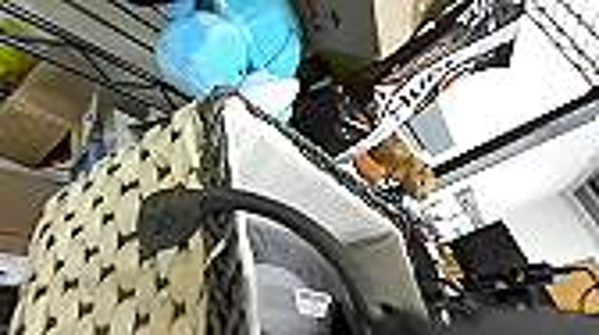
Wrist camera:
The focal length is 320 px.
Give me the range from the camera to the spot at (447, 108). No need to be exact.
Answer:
about 1.18 meters
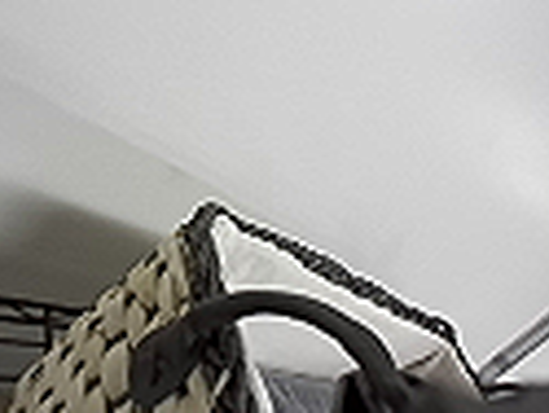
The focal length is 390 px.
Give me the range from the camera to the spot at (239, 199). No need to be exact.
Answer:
about 0.44 meters
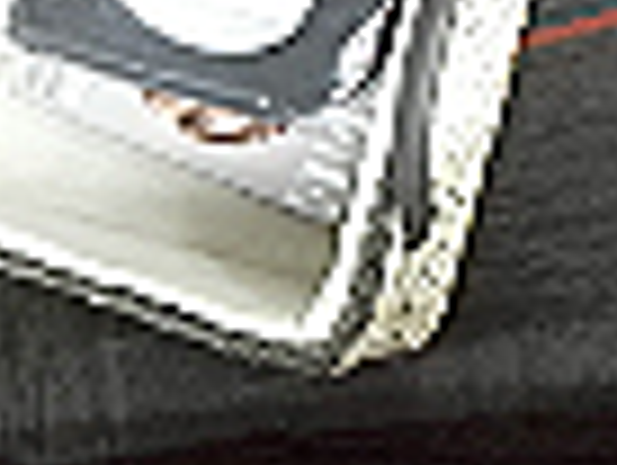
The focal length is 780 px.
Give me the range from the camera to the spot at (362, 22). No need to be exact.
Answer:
about 0.41 meters
